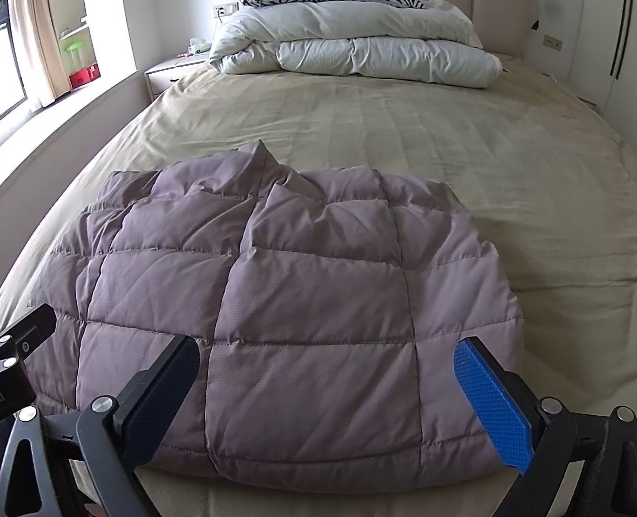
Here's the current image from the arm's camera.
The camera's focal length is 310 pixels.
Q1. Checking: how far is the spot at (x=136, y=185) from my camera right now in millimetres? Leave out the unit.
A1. 326

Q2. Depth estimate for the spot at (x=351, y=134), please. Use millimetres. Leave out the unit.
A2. 563

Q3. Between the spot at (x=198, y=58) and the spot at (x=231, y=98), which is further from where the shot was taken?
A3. spot at (x=198, y=58)

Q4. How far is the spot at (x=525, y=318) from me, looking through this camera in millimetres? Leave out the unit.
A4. 290

